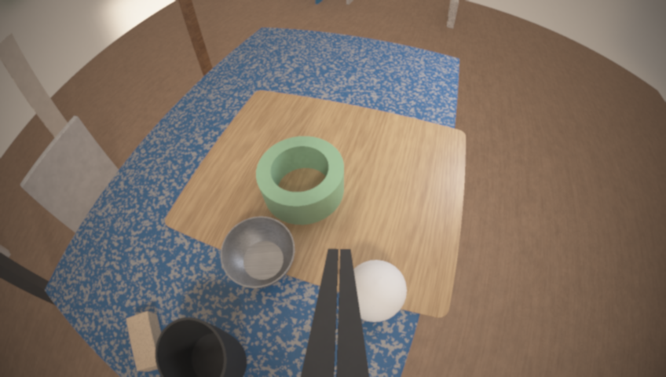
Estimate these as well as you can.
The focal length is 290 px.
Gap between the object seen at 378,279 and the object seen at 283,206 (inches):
3.5
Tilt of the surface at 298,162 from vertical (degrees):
0
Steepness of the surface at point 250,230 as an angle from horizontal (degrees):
60
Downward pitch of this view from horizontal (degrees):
55
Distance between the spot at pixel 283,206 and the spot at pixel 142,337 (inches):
9.7
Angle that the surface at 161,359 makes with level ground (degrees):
88
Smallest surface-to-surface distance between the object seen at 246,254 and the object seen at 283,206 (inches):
0.7
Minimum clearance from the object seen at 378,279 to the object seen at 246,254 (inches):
2.4
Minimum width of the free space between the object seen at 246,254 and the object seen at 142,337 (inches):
4.9
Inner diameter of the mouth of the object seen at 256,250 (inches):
3.4
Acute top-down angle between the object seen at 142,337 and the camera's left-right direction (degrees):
64
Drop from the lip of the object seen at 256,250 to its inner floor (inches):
1.2
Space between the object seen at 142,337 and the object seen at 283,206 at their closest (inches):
8.4
